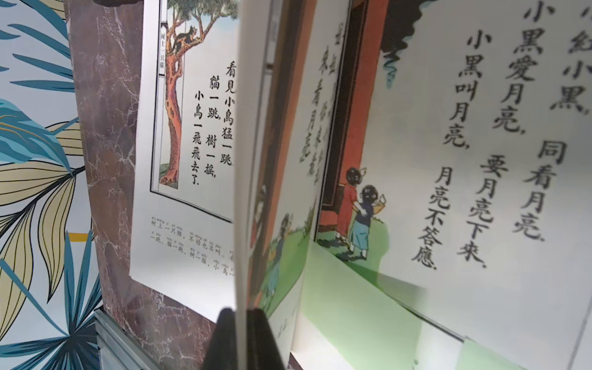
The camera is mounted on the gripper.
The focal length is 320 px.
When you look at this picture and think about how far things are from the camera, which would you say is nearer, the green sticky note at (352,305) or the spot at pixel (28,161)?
green sticky note at (352,305)
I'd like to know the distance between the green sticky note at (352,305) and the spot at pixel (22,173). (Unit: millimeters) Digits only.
608
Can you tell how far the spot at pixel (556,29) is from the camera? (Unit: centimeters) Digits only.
13.3
